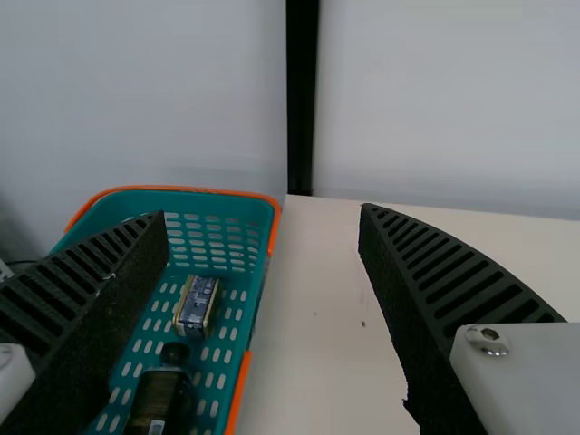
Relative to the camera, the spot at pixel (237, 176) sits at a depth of 62.9 centimetres.
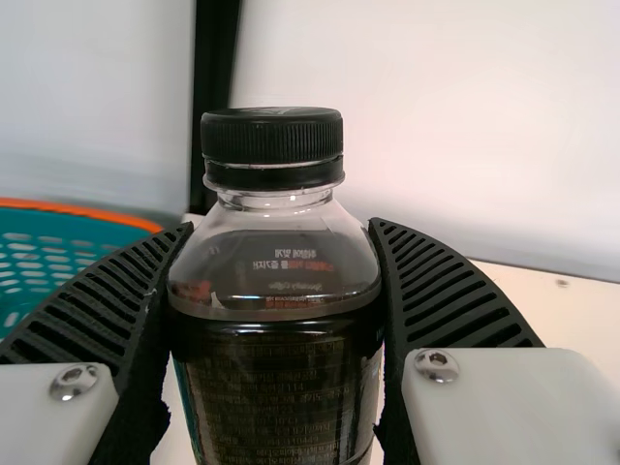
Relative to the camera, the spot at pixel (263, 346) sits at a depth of 8.3 centimetres.
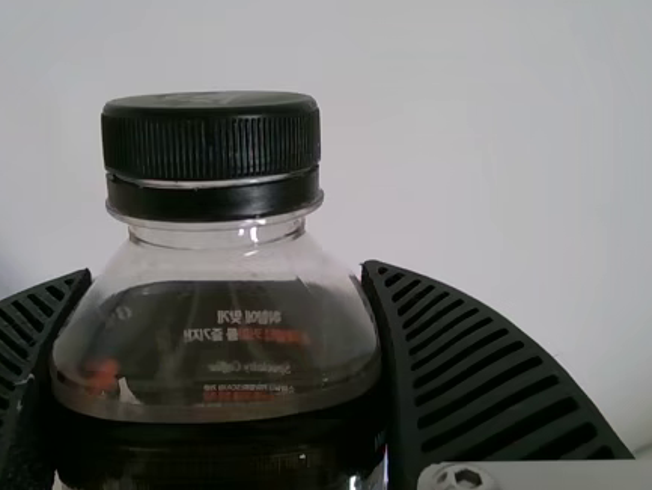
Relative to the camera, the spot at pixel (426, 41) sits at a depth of 57.3 centimetres.
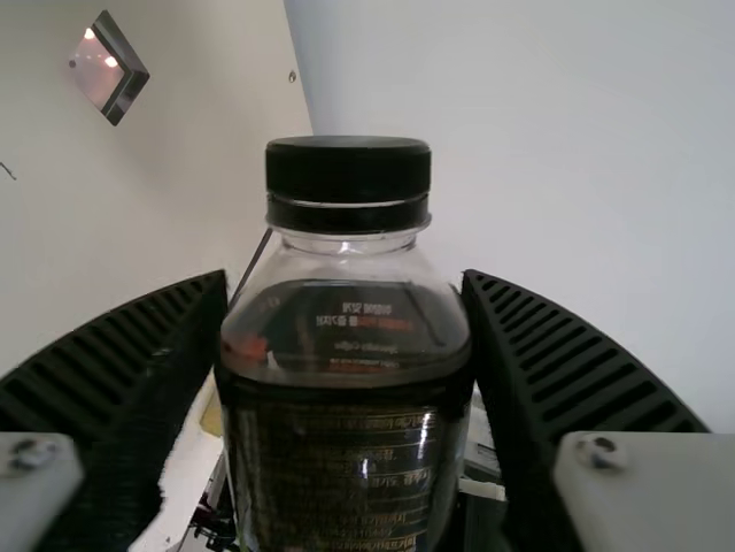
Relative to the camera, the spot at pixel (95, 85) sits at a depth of 30.5 centimetres.
